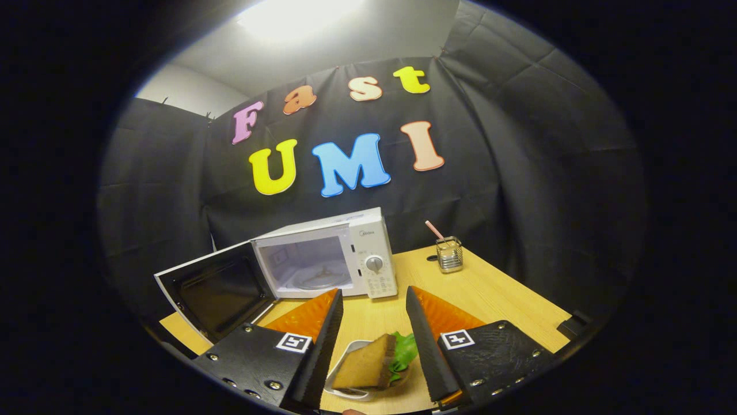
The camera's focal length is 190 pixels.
Input: From this vantage point, how far off is the open microwave at (345, 256)? (Unit: mm)
Output: 436mm
Input: How far are the open microwave at (345, 256) and point (440, 197) from each other? (Unit: mm)
Output: 555mm
Input: Is point (331, 276) nearer to the point the photo was taken from than point (467, 155)? True or false?
Output: true
Input: I need to know: is point (361, 274) nearer the camera than point (247, 211) is? True or false?
Output: true
Input: From the camera, how far is point (415, 227)? (Unit: mm)
Output: 829mm
Input: How far is point (467, 155) to point (331, 276)? (Unit: mm)
Output: 804mm
